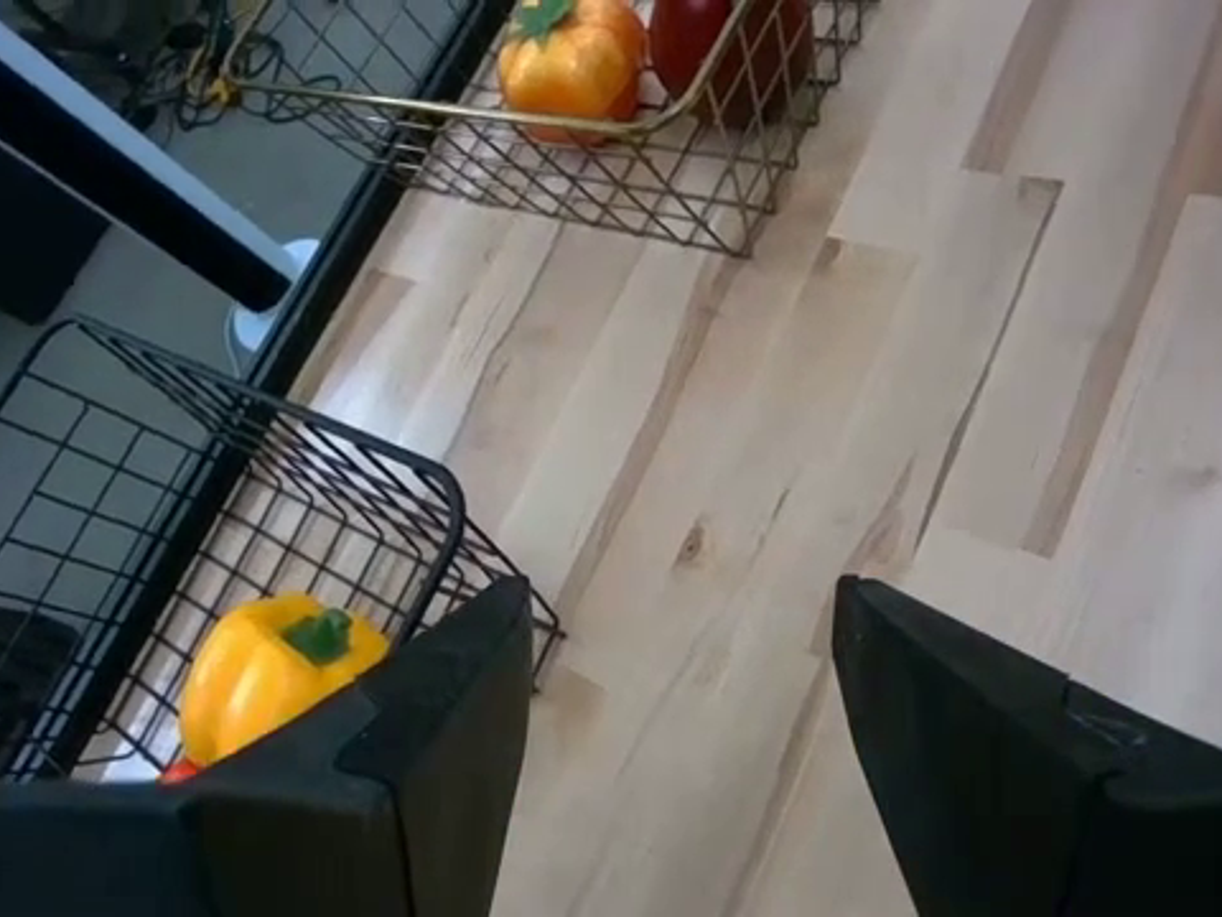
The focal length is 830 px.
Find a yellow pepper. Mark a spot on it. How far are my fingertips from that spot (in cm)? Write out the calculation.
Where the fingertips would meet: pixel (687, 610), depth: about 11.0 cm
Yellow pepper: pixel (283, 653), depth: about 33.1 cm
Forward = object depth - fingertip depth = 33.1 - 11.0 = 22.1 cm
Right of the fingertips: about -14.2 cm
Down from the fingertips: about 5.6 cm
Straight-line distance = sqrt(forward^2 + right^2 + down^2) = sqrt(22.1^2 + (-14.2)^2 + 5.6^2) = 26.9 cm
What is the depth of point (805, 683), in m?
0.306
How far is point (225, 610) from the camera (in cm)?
44.2
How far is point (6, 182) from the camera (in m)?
2.115
